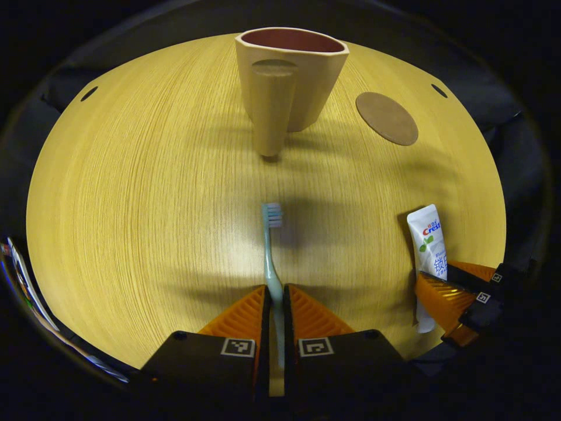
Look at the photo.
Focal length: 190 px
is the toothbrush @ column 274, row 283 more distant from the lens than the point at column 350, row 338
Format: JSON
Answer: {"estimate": true}
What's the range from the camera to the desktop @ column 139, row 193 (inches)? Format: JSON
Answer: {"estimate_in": 5.7}
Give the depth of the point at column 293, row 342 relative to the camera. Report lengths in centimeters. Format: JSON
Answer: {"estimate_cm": 7.3}
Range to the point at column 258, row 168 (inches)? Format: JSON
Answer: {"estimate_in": 6.0}
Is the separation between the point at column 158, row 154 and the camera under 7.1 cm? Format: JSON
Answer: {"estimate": false}
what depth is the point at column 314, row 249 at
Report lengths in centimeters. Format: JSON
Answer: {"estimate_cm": 14.8}
